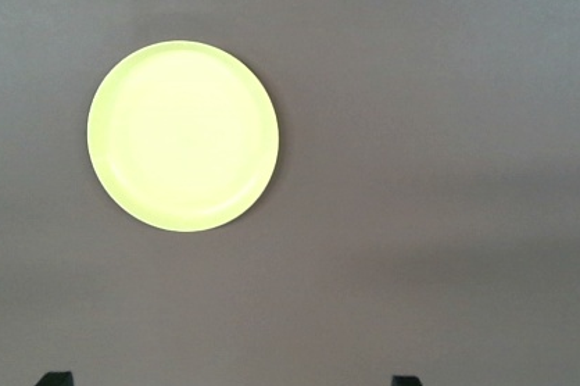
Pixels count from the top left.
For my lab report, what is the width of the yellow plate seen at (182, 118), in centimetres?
18.4 centimetres
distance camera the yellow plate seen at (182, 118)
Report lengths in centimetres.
52.4 centimetres
